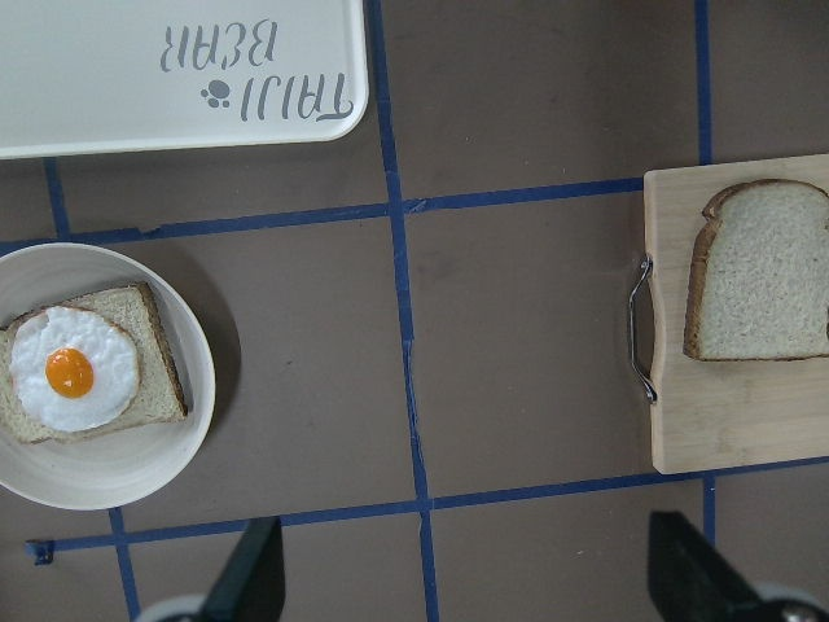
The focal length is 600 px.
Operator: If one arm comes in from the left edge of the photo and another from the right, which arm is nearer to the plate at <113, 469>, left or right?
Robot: left
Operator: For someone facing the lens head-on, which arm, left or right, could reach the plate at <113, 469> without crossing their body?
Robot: right
